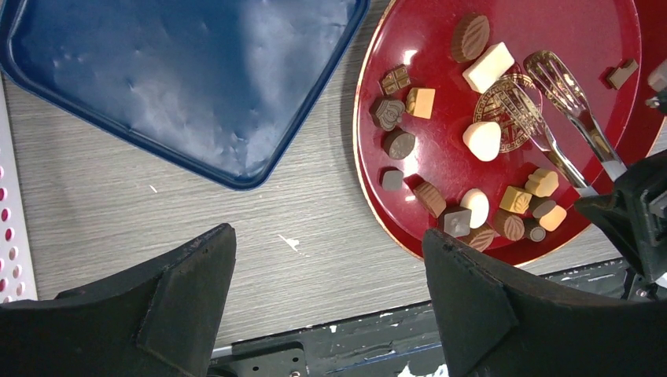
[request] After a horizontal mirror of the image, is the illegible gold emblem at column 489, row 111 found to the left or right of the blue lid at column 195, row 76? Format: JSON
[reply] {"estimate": "left"}
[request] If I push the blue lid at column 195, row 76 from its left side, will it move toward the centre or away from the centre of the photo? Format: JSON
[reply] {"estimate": "toward the centre"}
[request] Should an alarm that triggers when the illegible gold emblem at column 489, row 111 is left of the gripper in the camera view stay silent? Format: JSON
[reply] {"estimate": "yes"}
